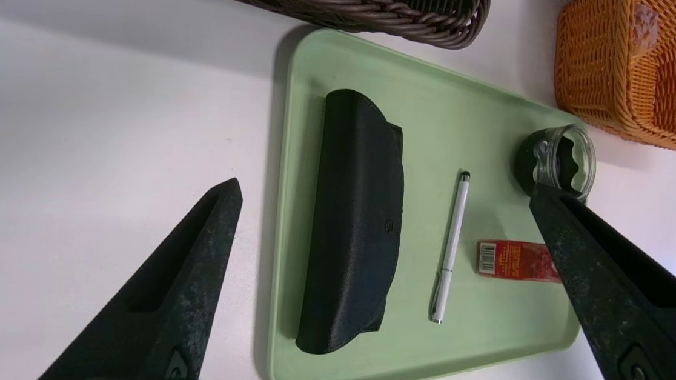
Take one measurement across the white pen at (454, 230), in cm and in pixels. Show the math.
True size ≈ 13.8 cm
Opposite edges: (435, 322), (467, 171)
Apparent size = √((467 - 435)² + (322 - 171)²) = 154 px
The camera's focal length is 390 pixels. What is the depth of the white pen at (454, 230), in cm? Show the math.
Distance = focal length · true size / apparent size = 390 · 13.8 / 154 = 34.9 cm
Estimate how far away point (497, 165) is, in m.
0.391
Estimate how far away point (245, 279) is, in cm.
26.0
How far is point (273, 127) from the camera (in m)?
0.271
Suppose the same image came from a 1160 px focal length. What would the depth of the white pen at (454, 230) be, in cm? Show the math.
Distance = focal length · true size / apparent size = 1160 · 13.8 / 154 = 103.9 cm
